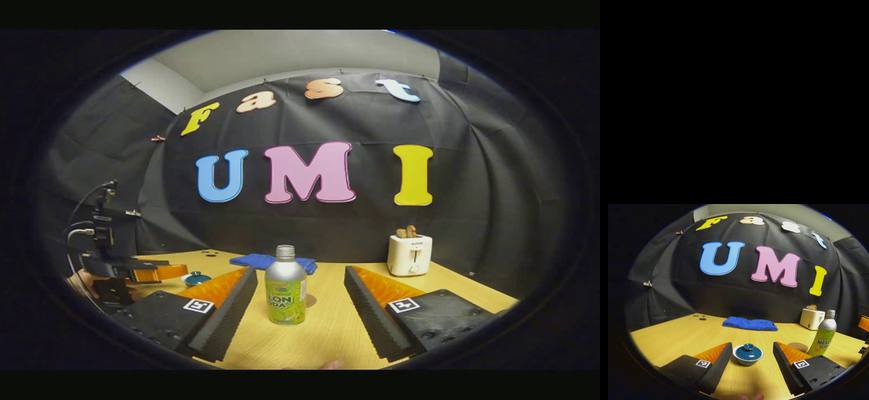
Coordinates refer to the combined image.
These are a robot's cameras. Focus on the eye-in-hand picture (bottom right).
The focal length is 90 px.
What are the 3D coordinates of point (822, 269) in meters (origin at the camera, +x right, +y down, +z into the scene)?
(0.691, -0.337, 0.420)

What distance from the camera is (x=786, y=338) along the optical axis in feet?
1.069

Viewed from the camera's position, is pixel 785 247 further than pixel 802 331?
Yes

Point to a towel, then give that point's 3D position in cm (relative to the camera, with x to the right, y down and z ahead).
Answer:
(749,324), at (6.6, 15.9, 51.0)

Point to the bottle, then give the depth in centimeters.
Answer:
(822,335), 11.4 centimeters

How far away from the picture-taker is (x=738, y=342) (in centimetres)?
30.4

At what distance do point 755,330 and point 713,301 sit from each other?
0.381 metres

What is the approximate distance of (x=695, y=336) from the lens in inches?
11.68

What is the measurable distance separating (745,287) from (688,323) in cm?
45.1

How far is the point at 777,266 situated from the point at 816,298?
0.464 meters

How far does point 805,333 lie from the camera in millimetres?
368

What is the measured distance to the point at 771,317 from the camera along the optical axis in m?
0.603

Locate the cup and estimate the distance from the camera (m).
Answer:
[748, 356], 0.149 m

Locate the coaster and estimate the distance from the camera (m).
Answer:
[797, 346], 0.229 m

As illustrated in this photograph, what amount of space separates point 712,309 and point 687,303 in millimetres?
241

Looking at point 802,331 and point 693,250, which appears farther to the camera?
point 693,250

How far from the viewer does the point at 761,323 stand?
53.4cm

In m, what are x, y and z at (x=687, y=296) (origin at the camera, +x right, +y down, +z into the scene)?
(-0.431, -0.051, 0.630)

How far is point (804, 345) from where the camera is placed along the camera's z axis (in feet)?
0.757

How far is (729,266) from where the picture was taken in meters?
0.551

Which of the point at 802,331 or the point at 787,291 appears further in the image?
the point at 787,291
